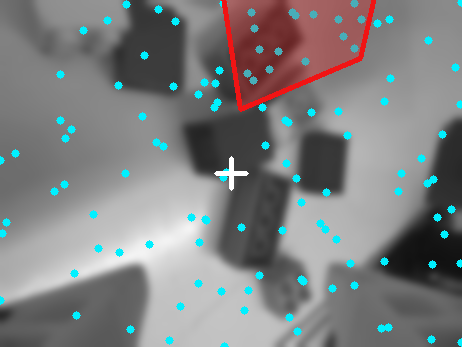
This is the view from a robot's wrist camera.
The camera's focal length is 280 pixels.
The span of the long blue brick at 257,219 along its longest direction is 0.063 metres.
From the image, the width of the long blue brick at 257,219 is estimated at 0.038 metres.
